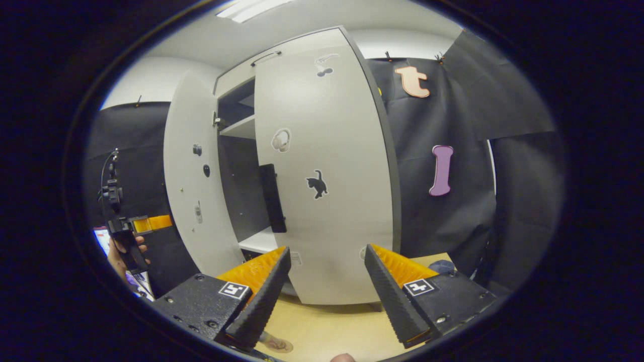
At what distance from the camera does the shelf at (241, 128) appear? The depth is 44 centimeters.
At what distance from the camera does pixel (267, 114) appear? The depth is 30 centimeters.
At what distance from the camera does pixel (367, 115) appear? The depth is 26 centimeters.
At what distance from the camera does pixel (322, 119) appear? The depth is 28 centimeters.
At what distance from the camera does pixel (413, 181) appear? The depth is 72 centimeters.
At what distance from the camera does pixel (314, 103) appear? The depth is 27 centimeters.
Which is the closer of the two, pixel (228, 154) or pixel (435, 228)? It looks like pixel (228, 154) is nearer.
